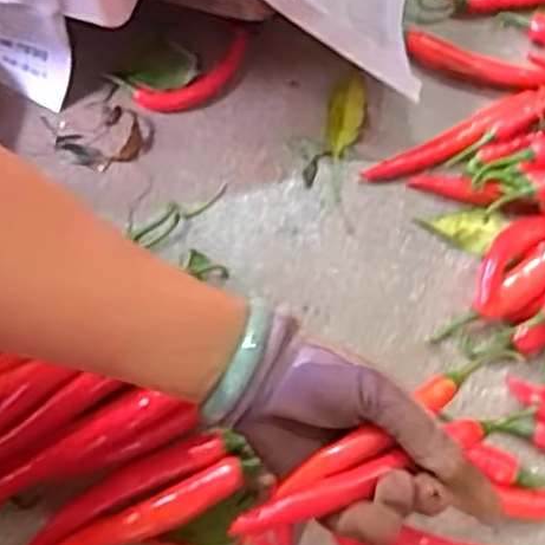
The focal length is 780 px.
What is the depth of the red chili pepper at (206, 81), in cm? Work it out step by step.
Edge pixels: (132, 99), (248, 31)
Physical size ≈ 10.1 cm
Size in the image = √((248 − 132)² + (99 − 31)²) = 134 px
Distance from the camera = focal length × physical size / size in the image = 780 × 10.1 / 134 = 58.8 cm
